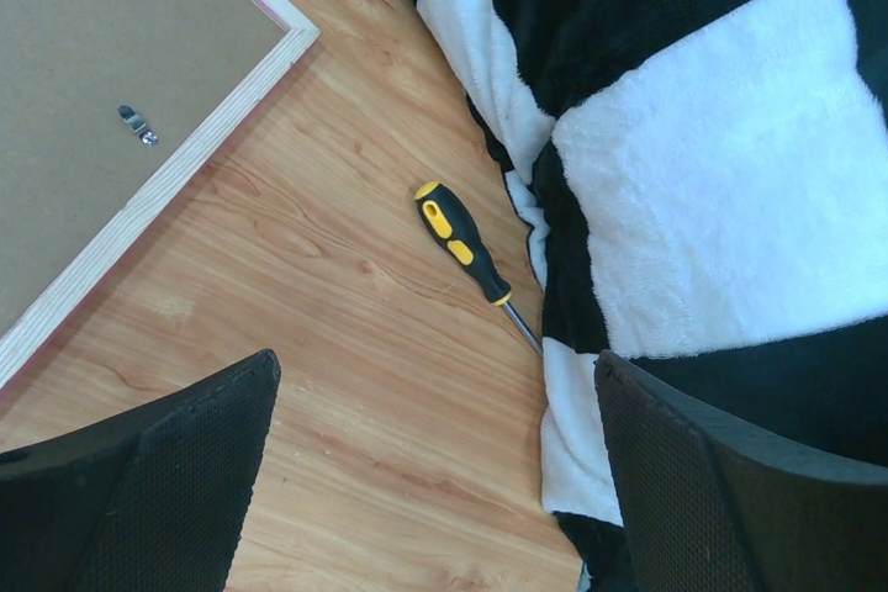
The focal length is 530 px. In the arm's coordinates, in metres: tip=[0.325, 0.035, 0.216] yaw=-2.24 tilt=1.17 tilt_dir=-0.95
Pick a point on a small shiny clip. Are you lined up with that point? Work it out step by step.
Small shiny clip: at (128, 116)
Where the gripper would land if it went straight down: (266, 386)
Offset right in the picture ≈ -0.087 m
Offset up in the picture ≈ 0.141 m
Picture right, in the arm's axes = (cos(yaw), sin(yaw)) = (cos(-2.24), sin(-2.24)) = (-0.620, -0.784)
Picture up, in the arm's axes = (-sin(yaw), cos(yaw)) = (0.784, -0.620)
Move = offset right · picture right + offset up · picture up = -0.087 · (-0.620, -0.784) + 0.141 · (0.784, -0.620) = (0.164, -0.019) m
Target = tip + move = (0.325, 0.035) + (0.164, -0.019) = (0.489, 0.016) m
Length of the move = √(0.164² + (-0.019)²) = 0.165 m
Lined up (within 0.02 m)? 0.165 ≥ 0.02, so no
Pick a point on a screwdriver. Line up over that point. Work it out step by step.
Screwdriver: at (448, 221)
Where the gripper would land if it went straight down: (266, 386)
Offset right in the picture ≈ 0.104 m
Offset up in the picture ≈ 0.112 m
Picture right, in the arm's axes = (cos(yaw), sin(yaw)) = (cos(-2.24), sin(-2.24)) = (-0.620, -0.784)
Picture up, in the arm's axes = (-sin(yaw), cos(yaw)) = (0.784, -0.620)
Move = offset right · picture right + offset up · picture up = 0.104 · (-0.620, -0.784) + 0.112 · (0.784, -0.620) = (0.023, -0.151) m
Target = tip + move = (0.325, 0.035) + (0.023, -0.151) = (0.348, -0.116) m
Length of the move = √(0.023² + (-0.151)²) = 0.153 m
Lined up to begin with (within 0.02 m)? 0.153 ≥ 0.02, so no
